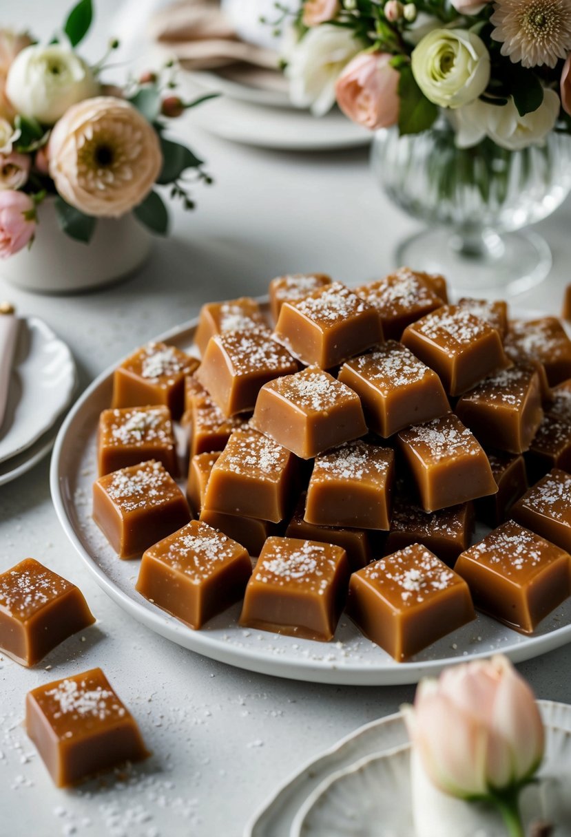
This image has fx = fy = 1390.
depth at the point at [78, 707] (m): 0.380
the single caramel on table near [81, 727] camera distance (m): 0.374
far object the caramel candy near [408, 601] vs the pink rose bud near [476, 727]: caramel candy
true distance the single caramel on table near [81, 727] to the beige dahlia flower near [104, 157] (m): 0.222
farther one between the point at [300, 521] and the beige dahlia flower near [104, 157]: beige dahlia flower near [104, 157]
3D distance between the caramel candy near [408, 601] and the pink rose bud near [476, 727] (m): 0.067
